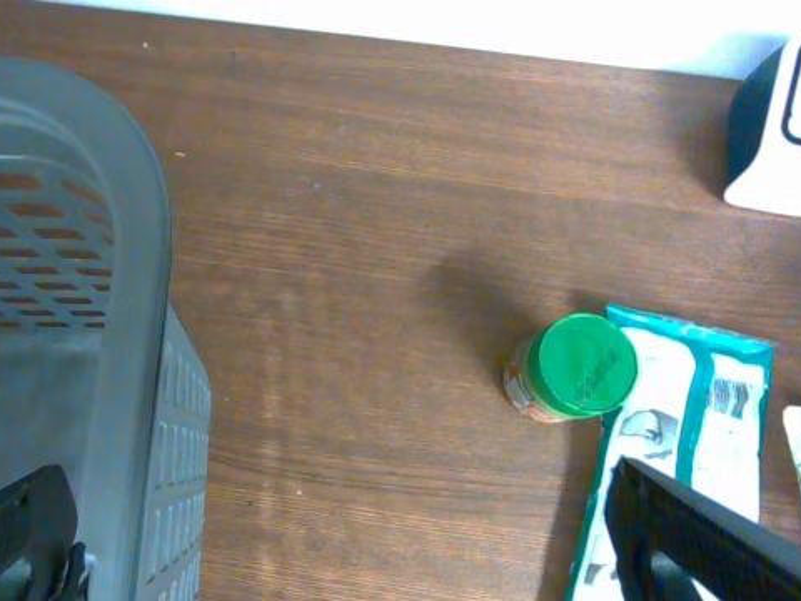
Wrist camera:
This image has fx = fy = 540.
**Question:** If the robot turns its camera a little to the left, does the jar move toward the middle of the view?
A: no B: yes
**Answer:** A: no

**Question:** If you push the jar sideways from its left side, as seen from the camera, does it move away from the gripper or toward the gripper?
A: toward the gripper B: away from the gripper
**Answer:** B: away from the gripper

